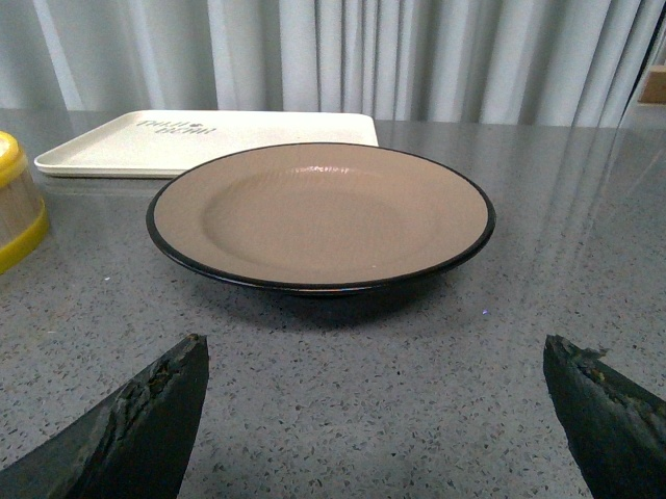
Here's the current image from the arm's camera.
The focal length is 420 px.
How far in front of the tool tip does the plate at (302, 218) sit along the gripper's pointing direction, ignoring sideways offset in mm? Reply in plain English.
Still 215 millimetres.
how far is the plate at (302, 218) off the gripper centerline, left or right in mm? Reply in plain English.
From here, 33 millimetres to the left.
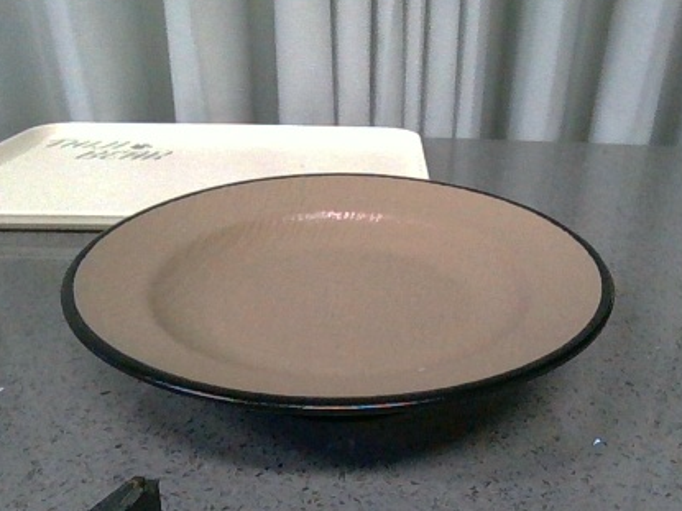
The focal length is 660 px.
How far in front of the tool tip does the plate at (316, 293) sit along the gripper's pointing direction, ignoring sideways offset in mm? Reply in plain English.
Still 216 millimetres.
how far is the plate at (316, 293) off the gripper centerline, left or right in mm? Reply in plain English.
From here, 29 millimetres to the left.
